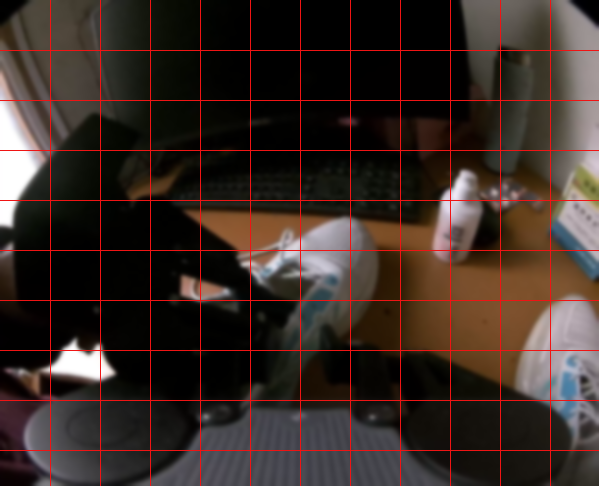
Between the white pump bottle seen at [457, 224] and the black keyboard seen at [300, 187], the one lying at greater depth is the black keyboard.
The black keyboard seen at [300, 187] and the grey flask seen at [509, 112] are 13.5 inches apart.
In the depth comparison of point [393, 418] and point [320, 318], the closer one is point [393, 418].
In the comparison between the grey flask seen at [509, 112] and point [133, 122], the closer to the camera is the grey flask seen at [509, 112].
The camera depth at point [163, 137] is 15.1 inches.
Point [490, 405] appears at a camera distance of 1.9 inches.
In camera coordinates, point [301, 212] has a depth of 14.9 inches.
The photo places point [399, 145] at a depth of 16.4 inches.
